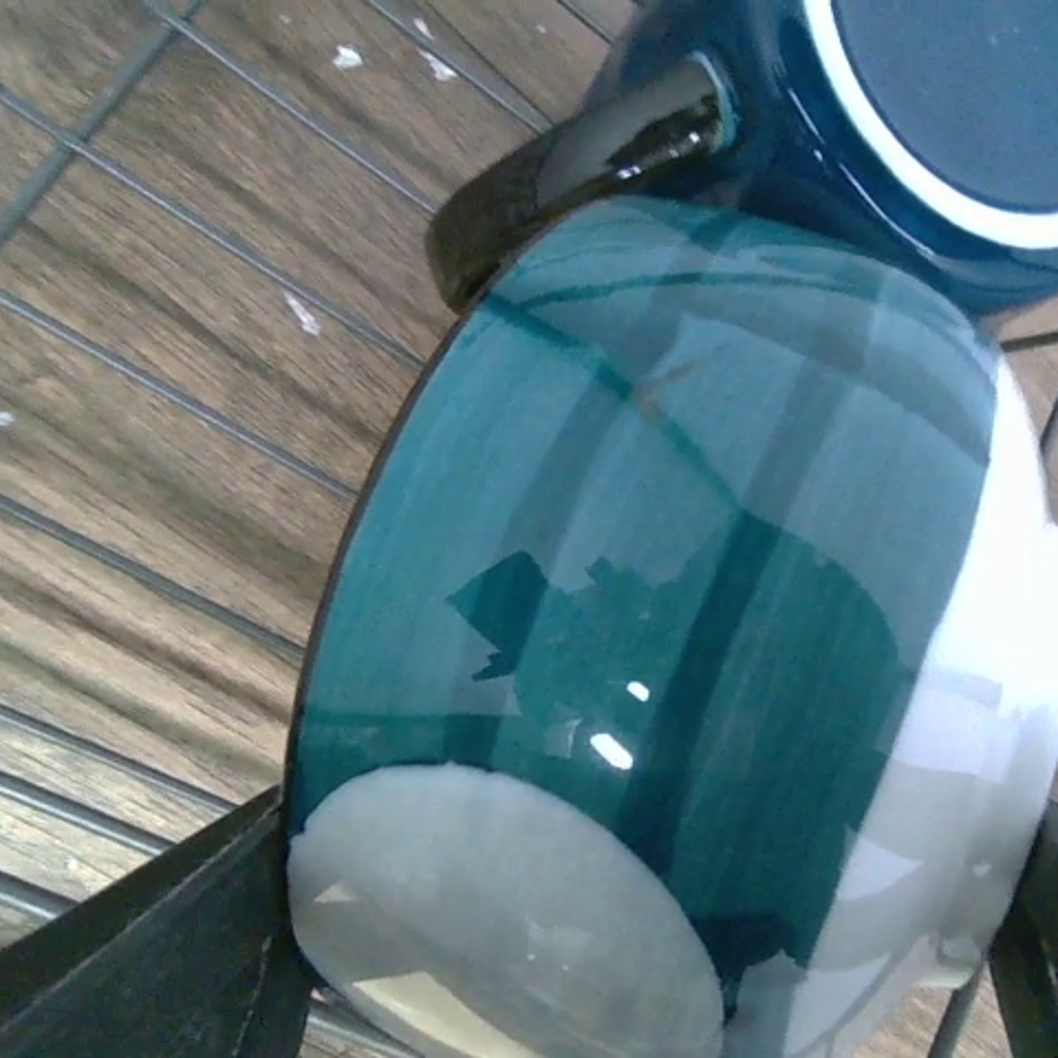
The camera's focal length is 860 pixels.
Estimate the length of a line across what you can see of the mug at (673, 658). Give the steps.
Actual size ≈ 6.9 cm
Edges: (333, 569), (1056, 758)
Size in the image = sqrt((1056 - 333)^2 + (758 - 569)^2) = 747 px
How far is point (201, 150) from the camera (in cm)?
17.8
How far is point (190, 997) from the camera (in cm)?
6.8
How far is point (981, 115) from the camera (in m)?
0.113
